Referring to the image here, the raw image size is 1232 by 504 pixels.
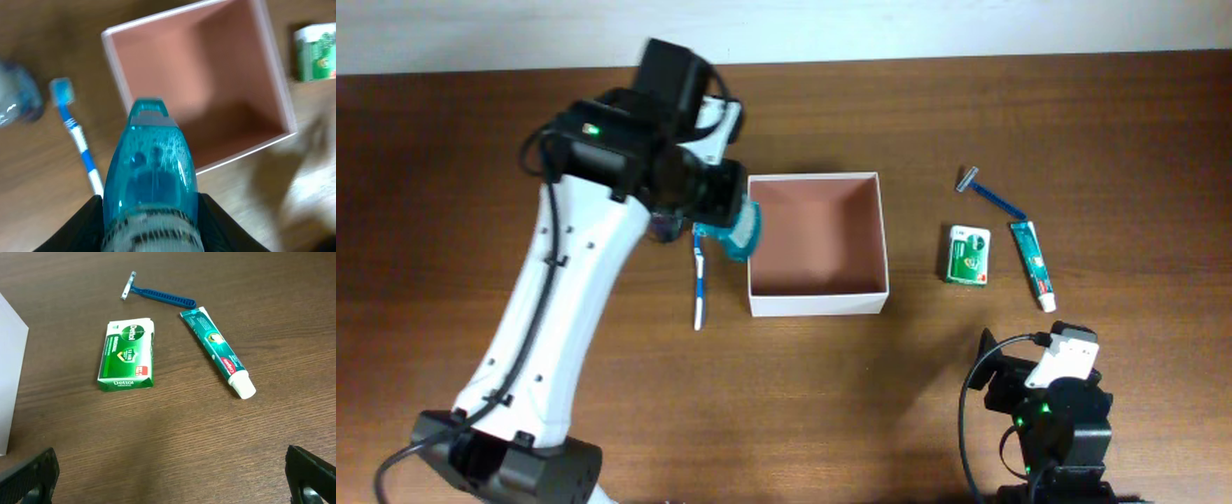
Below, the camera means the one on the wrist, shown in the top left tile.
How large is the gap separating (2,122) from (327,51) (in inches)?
18.57

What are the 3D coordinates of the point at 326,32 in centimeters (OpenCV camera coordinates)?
(25.3, -15.0, 38.0)

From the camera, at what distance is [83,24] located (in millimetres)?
322

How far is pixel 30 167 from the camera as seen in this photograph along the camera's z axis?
31.9 centimetres

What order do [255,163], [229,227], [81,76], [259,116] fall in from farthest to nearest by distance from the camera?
[255,163]
[259,116]
[81,76]
[229,227]

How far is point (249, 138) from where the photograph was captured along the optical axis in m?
0.348

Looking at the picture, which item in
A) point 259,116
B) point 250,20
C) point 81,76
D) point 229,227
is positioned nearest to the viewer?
point 229,227

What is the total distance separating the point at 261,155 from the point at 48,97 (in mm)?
355

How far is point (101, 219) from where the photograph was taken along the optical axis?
8.2 cm

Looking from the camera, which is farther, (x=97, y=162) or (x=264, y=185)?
(x=264, y=185)

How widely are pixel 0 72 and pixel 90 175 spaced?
7.16 inches

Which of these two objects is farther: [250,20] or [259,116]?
[259,116]

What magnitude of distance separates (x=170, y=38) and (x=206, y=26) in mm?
60

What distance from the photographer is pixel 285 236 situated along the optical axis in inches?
16.82

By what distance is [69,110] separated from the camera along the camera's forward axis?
12.83 inches

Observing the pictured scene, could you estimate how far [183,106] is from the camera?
1.192 ft

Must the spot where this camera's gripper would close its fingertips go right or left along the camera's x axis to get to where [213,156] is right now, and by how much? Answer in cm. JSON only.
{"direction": "right", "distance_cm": 6.9}

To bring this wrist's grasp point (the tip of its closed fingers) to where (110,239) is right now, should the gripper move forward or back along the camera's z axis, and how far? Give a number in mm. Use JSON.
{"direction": "back", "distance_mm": 28}

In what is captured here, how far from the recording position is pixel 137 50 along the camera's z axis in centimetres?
34.0

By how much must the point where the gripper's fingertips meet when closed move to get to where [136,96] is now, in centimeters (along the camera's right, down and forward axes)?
(-4.2, -7.9, 25.1)

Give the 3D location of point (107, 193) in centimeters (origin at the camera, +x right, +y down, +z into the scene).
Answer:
(-2.3, 2.6, 8.5)

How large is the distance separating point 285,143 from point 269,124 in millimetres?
95

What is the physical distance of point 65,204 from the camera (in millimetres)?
334

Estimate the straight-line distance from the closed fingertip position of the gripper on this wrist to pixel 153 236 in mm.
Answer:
32

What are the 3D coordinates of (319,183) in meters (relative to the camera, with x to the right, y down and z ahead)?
(0.277, 0.107, 0.435)

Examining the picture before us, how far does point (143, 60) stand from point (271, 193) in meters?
0.318

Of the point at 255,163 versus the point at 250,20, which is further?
the point at 255,163
